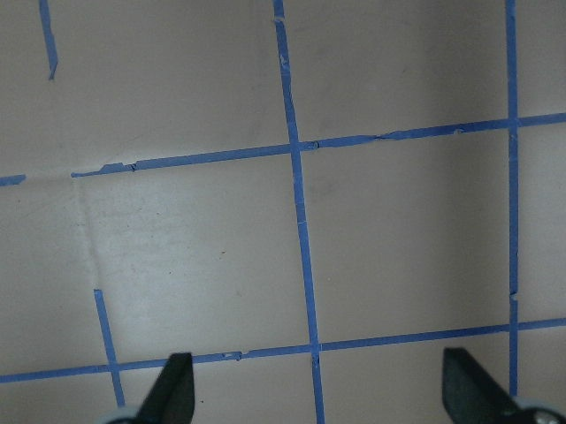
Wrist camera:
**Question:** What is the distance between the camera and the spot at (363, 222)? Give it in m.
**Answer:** Roughly 0.47 metres

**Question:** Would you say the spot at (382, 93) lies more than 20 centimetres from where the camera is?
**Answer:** Yes

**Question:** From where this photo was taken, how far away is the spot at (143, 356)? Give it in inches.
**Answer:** Roughly 20 inches

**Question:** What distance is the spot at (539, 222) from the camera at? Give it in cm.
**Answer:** Roughly 47 centimetres

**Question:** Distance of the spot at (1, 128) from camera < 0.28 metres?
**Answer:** No

